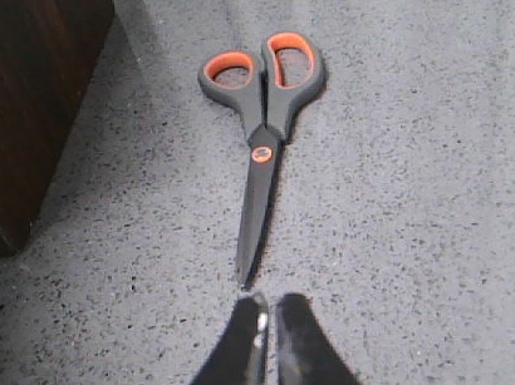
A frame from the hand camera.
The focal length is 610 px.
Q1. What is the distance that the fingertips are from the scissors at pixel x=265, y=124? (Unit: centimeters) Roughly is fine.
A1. 24

